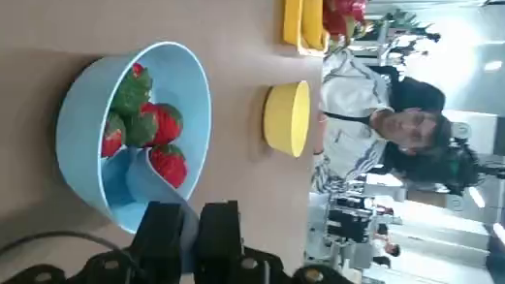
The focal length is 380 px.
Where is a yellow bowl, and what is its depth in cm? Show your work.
Pixel: (288, 102)
Edges: (286, 84), (286, 152)
Size in the image = 152 - 84 = 68 px
Real size: about 10.0 cm
Depth = focal length * real size / size in the image = 380 * 10.0 / 68 = 55.9 cm
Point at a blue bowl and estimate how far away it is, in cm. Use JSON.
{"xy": [96, 177], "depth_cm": 18.7}
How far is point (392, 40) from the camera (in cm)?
510.4
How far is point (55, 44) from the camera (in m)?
0.212
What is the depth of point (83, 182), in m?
0.198
